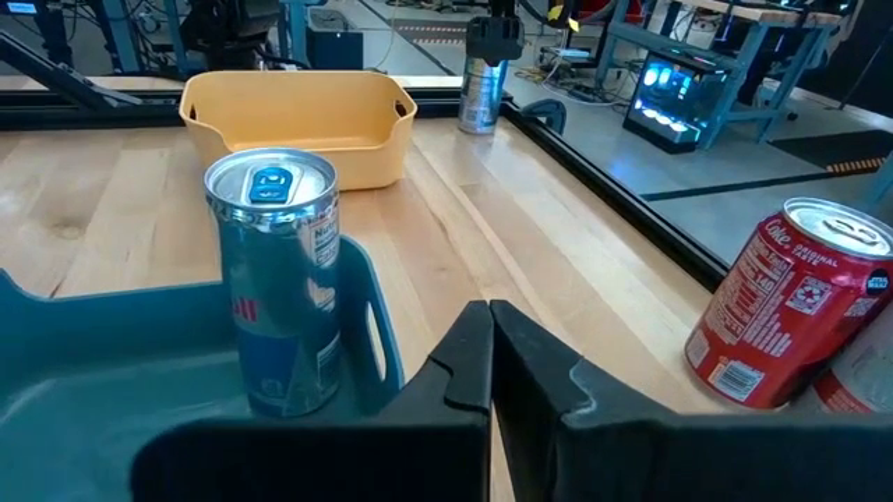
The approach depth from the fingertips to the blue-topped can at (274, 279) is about 3 inches.
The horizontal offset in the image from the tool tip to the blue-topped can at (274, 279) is 3 inches left.
